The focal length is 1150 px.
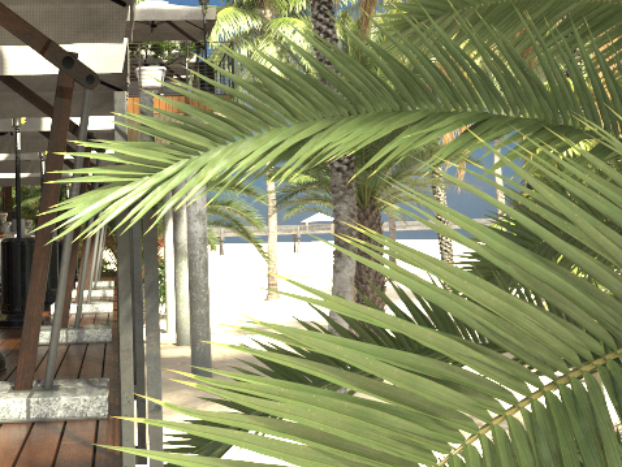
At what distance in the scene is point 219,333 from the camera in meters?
30.8

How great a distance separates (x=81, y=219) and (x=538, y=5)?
1719mm

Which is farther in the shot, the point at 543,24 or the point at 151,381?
the point at 543,24

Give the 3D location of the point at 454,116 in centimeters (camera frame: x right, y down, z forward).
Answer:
(30, -25, 243)

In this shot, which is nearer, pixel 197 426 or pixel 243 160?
pixel 197 426

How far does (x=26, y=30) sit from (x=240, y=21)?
4341 cm

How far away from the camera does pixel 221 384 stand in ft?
3.57

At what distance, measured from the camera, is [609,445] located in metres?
1.18

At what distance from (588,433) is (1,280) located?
342 inches

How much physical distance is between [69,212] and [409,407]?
4.97 feet

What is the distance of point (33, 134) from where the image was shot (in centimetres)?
1232

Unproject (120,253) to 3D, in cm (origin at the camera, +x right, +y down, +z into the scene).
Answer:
(-44, 4, 263)

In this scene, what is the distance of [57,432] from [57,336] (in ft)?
2.02

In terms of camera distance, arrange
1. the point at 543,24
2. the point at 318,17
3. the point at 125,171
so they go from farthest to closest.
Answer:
the point at 318,17 > the point at 543,24 > the point at 125,171

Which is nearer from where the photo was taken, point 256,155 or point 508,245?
point 508,245

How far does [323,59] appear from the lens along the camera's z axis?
708 inches

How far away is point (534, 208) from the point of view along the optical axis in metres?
1.37

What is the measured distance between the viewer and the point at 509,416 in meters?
1.21

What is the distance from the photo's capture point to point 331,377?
3.80 feet

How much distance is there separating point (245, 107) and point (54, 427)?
2.00 meters

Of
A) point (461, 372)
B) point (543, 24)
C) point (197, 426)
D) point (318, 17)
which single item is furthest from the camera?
point (318, 17)

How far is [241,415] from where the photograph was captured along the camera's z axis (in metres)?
1.08

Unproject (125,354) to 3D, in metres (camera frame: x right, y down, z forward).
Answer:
(-0.42, 0.27, 2.63)
